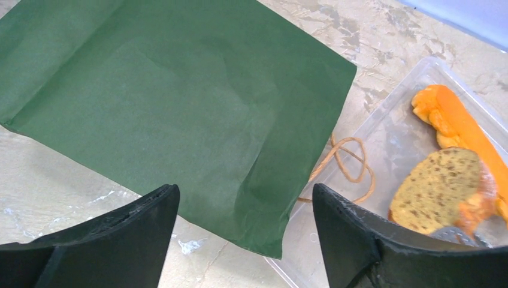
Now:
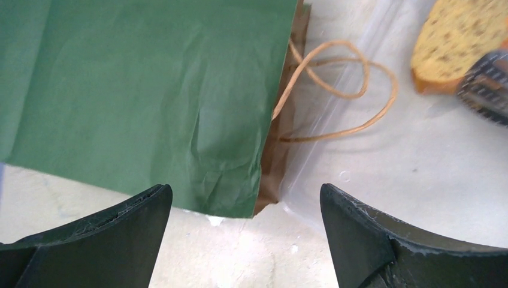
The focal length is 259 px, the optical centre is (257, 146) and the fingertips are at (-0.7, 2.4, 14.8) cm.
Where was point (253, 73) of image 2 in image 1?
[306, 141]
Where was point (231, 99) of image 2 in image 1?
[285, 154]
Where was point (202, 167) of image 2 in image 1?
[247, 203]
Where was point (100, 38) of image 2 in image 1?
[174, 49]
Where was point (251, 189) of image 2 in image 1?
[278, 233]
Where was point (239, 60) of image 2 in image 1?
[298, 127]
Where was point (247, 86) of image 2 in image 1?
[299, 149]
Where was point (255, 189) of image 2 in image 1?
[281, 234]
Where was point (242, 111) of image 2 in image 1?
[291, 167]
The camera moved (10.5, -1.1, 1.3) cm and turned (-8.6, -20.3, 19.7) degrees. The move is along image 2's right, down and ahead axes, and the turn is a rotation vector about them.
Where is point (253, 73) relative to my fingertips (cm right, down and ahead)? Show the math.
Same point in image 1: (306, 141)
Lens distortion: small
With the camera's turn undone = (306, 141) rotated by (8.6, 20.3, -19.7) degrees = (400, 62)
Shift in x = 400 - 253 = 147 px
Pixels from centre = 400 - 257 = 143 px
Depth = (focal length * move right - pixels from centre * move ahead) / shift = (259 * 10.5 - 143 * 1.3) / 147 = (2719.5 - 185.9) / 147 = 2533.6 / 147 = 17.2 cm
Right of the camera = (x - centre x) * depth / focal length = (253 - 257) * 17.2 / 259 = -0.3 cm
Down from the camera = (y - centre y) * depth / focal length = (73 - 146) * 17.2 / 259 = -4.8 cm
Offset = (right, down, depth) - fingertips = (-0.3, -4.8, 17.2) - (-0.7, 2.4, 14.8) = (0.4, -7.2, 2.4) cm
Between the fingers? no
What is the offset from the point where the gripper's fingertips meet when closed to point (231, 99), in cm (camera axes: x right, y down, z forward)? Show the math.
Same point in image 1: (285, 154)
Lens distortion: small
With the camera's turn undone = (285, 154) rotated by (8.6, 20.3, -19.7) degrees = (379, 86)
Shift in x = 379 - 231 = 148 px
Pixels from centre = 379 - 257 = 122 px
Depth = (focal length * move right - pixels from centre * move ahead) / shift = (259 * 10.5 - 122 * 1.3) / 148 = (2719.5 - 158.6) / 148 = 2560.9 / 148 = 17.3 cm
Right of the camera = (x - centre x) * depth / focal length = (231 - 257) * 17.3 / 259 = -1.7 cm
Down from the camera = (y - centre y) * depth / focal length = (99 - 146) * 17.3 / 259 = -3.1 cm
Offset = (right, down, depth) - fingertips = (-1.7, -3.1, 17.3) - (-0.7, 2.4, 14.8) = (-1.0, -5.5, 2.5) cm
Between the fingers? no
